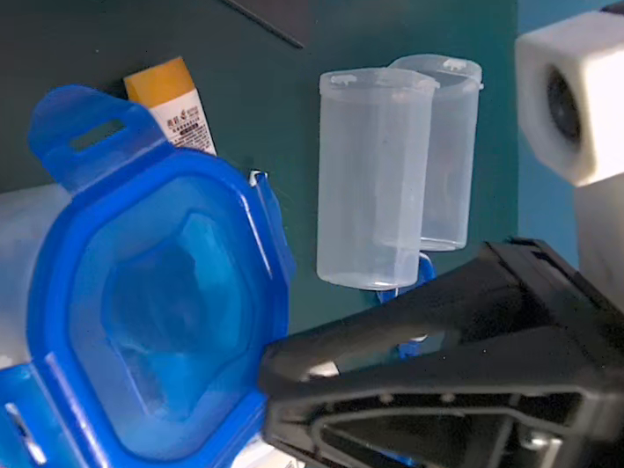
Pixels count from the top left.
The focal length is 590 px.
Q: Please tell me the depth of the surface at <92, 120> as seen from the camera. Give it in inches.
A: Close to 6 in.
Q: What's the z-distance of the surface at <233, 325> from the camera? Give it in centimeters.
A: Somewhere near 17 cm.
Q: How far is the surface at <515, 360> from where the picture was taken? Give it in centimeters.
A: It's roughly 16 cm from the lens.
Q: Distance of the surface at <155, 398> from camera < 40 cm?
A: Yes.
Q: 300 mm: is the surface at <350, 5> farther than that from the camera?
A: Yes.
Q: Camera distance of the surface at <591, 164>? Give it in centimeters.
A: Approximately 13 cm.
